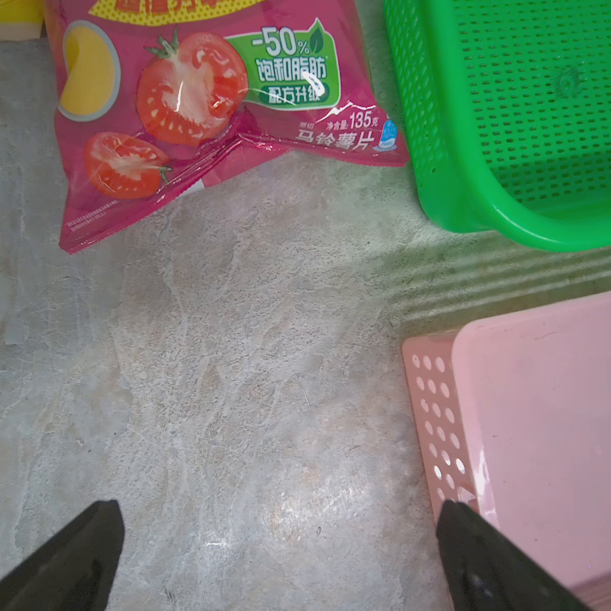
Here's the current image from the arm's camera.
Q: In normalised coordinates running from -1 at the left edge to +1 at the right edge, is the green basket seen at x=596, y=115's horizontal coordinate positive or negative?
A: positive
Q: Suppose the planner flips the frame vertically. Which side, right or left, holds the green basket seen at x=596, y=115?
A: right
